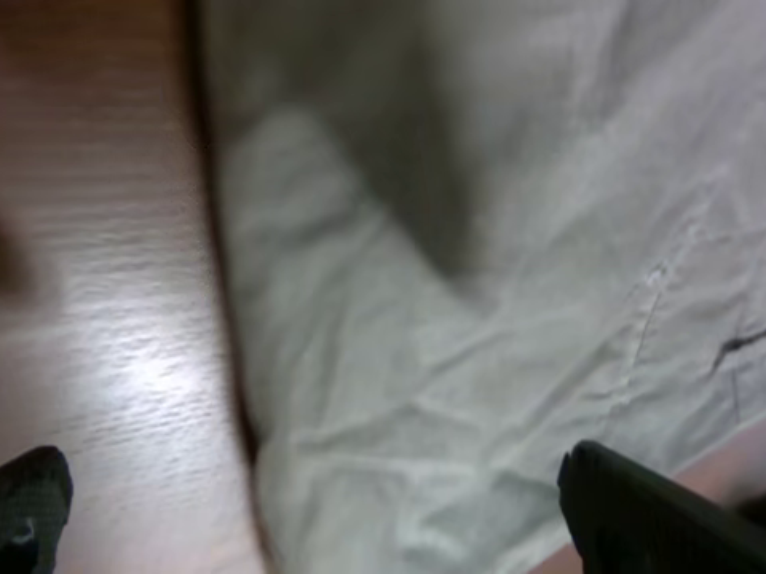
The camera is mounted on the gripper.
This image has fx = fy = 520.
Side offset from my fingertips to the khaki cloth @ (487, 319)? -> My estimate is 6.1 cm to the right.
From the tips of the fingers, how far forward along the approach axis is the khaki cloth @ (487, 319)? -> About 8.9 cm, forward only.
